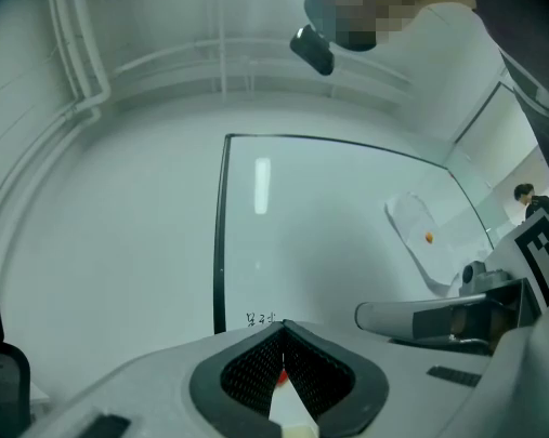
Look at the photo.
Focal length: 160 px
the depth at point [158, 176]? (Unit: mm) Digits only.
394
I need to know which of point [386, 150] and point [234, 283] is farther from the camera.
point [386, 150]
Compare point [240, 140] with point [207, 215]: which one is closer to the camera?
point [207, 215]
